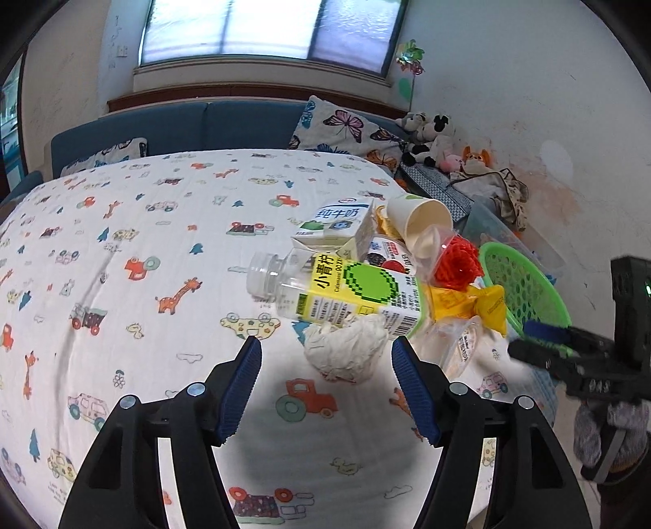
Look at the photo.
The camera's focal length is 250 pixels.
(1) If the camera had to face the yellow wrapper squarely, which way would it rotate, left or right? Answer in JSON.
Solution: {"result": "right"}
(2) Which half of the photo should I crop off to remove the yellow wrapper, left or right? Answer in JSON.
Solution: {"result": "right"}
